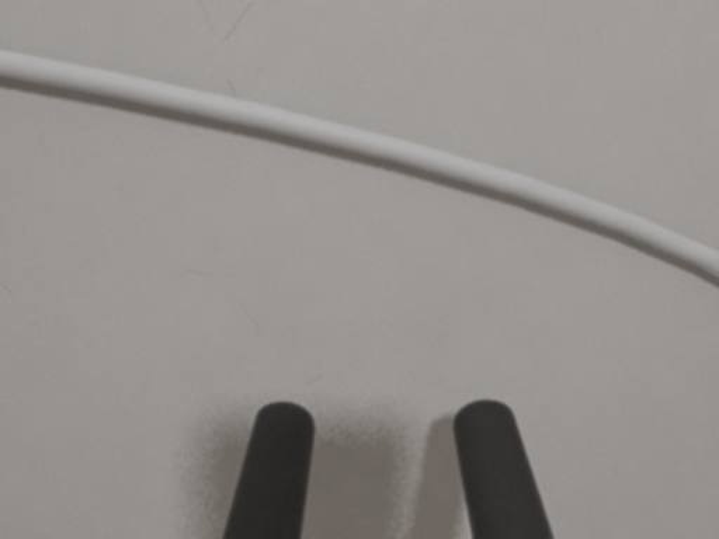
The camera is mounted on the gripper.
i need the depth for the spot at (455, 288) 0.123m
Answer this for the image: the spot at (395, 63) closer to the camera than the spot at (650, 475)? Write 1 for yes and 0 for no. 1
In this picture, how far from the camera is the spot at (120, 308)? 0.120m
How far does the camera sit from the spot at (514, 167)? 0.114m
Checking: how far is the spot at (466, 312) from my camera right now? 0.125m
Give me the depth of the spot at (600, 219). 0.114m
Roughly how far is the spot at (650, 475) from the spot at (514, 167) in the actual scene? 0.103m
